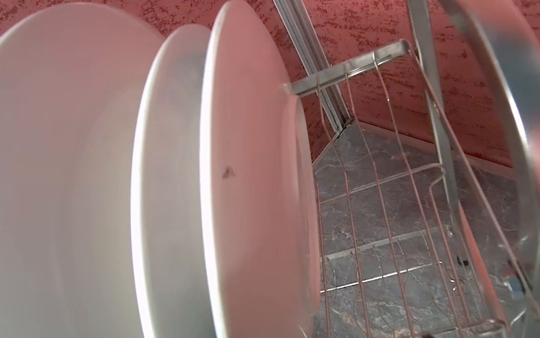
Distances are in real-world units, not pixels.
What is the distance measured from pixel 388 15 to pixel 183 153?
44.2cm

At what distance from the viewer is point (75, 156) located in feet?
0.37

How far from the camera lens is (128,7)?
459mm

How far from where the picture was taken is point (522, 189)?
0.09 m

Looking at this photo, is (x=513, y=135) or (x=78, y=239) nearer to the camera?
(x=513, y=135)

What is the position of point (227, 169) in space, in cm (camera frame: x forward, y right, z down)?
(9.2, -1.1, 0.0)

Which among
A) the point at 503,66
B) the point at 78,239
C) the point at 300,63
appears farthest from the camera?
the point at 300,63

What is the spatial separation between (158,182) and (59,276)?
37mm

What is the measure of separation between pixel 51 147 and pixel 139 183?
3.5 centimetres

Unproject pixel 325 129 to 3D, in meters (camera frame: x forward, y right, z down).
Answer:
(0.710, 0.125, -0.080)

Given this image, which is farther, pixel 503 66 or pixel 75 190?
pixel 75 190

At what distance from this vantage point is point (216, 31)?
0.346 ft

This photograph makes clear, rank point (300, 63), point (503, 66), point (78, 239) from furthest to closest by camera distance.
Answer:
point (300, 63) > point (78, 239) > point (503, 66)

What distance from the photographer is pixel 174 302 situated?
0.09 m

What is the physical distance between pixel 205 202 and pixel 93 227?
0.143 feet

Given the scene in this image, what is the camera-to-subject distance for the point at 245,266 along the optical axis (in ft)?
0.30

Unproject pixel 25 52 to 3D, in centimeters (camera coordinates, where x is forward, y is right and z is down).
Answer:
(11.4, -7.3, -3.3)

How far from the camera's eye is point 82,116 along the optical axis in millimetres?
119

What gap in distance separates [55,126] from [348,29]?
505mm

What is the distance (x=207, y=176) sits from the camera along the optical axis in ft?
0.28

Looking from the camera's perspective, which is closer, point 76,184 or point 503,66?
point 503,66

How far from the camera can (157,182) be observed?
0.10 metres

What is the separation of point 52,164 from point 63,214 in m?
0.01
